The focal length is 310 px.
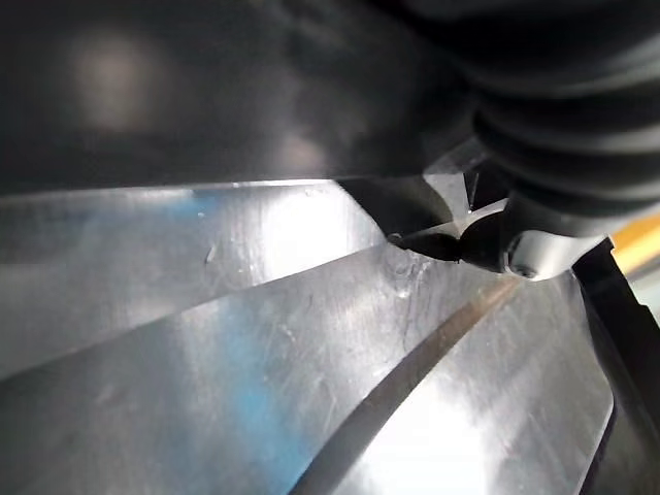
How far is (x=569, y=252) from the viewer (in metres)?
0.099

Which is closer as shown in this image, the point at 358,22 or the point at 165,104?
the point at 358,22

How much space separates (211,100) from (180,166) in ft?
0.070

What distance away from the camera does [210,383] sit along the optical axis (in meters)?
0.076

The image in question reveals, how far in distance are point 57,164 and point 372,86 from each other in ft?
0.223

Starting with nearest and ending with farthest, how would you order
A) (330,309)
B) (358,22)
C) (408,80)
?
1. (358,22)
2. (408,80)
3. (330,309)

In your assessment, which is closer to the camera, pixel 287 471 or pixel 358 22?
pixel 358 22

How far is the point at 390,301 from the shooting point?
0.113 metres

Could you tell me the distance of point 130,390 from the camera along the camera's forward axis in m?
0.066

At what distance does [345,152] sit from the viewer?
9.5 centimetres

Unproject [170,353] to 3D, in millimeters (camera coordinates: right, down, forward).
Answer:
(-39, 22, 72)

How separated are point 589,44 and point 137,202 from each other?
139mm

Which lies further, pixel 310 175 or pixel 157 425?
pixel 310 175

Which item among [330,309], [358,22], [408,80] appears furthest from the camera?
[330,309]

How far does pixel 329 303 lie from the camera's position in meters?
0.100

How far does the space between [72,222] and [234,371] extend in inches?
1.92

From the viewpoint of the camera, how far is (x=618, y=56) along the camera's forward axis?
0.316ft

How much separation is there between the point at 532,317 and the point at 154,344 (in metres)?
0.180

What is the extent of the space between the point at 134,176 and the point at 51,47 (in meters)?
0.047

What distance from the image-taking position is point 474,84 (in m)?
0.071

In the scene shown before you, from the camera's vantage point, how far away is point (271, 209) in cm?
9.3

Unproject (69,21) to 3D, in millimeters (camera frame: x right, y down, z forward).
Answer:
(-66, -57, 75)

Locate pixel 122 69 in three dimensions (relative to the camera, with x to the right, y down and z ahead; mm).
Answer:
(-64, -55, 92)
